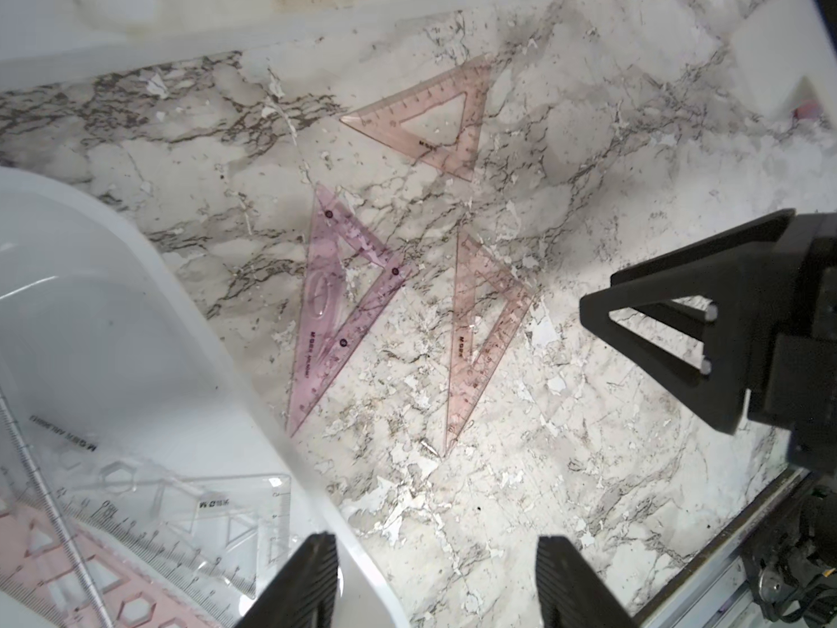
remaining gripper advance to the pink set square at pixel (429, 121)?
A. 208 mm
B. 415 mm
A.

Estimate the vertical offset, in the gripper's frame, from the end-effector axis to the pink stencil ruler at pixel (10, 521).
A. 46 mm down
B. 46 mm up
A.

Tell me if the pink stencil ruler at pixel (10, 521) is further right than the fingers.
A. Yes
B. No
B.

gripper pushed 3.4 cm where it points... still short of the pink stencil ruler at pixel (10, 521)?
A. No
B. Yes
B.

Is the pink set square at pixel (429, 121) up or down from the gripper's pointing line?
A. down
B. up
B.

